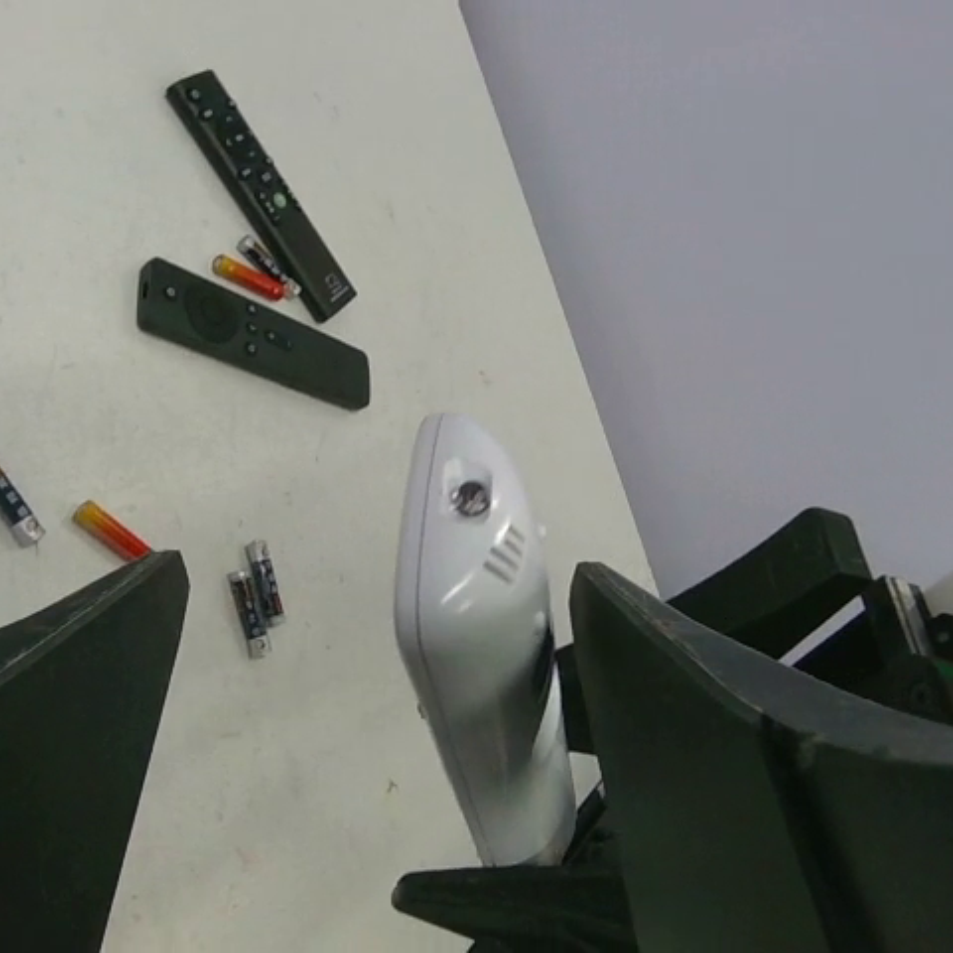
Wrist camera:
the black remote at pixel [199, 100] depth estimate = 42.3 cm
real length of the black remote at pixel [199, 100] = 14.8 cm
